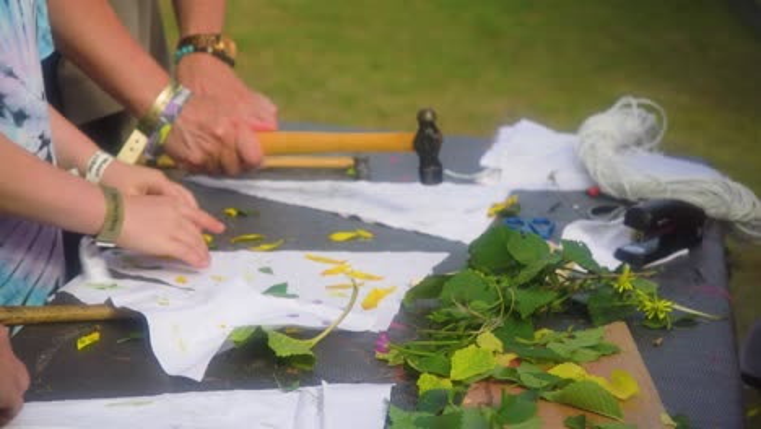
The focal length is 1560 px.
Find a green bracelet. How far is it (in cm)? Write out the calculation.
Pixel: (111, 218)
Edges: (108, 246), (114, 189)
Apparent span = sqrt((114 - 108)^2 + (246 - 189)^2) = 57 px
True span ≈ 5.6 cm
Distance = focal length * true span / apparent span = 1560 * 5.6 / 57 = 153.3 cm
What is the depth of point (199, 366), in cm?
137.1
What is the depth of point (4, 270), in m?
1.482
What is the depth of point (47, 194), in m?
1.454
